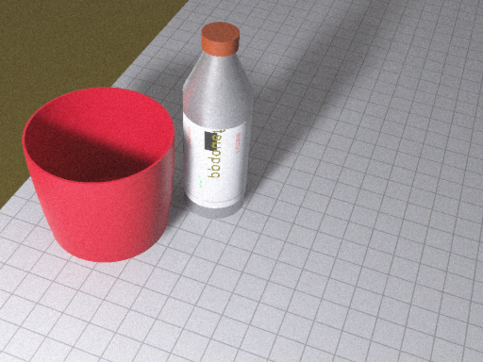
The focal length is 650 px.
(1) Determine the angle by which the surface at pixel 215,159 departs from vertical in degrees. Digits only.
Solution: 0
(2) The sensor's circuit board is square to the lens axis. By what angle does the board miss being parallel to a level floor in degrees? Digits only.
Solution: 46
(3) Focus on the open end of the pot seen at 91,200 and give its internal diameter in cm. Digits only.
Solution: 12.0
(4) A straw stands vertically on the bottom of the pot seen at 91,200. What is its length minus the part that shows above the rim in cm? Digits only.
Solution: 10.3
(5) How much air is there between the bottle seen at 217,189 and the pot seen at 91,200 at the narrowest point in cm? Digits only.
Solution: 1.0
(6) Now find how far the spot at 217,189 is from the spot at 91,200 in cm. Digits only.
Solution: 12.6
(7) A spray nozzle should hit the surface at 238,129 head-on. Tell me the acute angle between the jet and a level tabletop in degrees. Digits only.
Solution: 0
